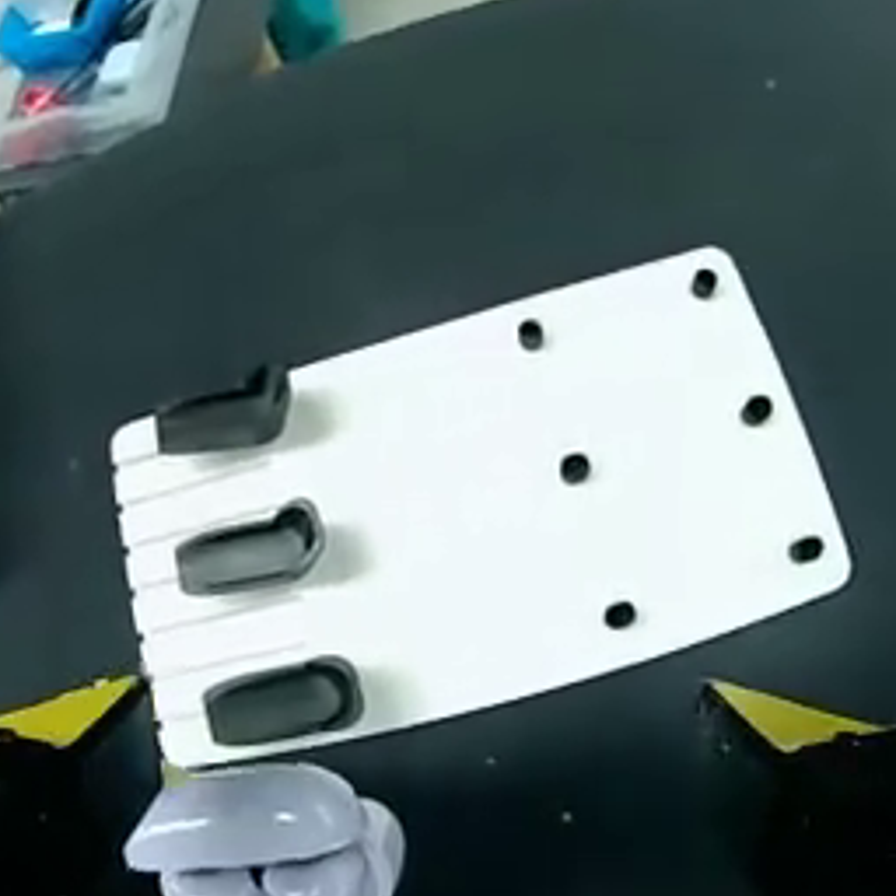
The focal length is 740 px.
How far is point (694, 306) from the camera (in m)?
0.306
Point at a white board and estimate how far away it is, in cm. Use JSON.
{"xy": [474, 582], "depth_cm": 28.8}
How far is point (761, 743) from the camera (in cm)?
7.9
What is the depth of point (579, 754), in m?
0.267
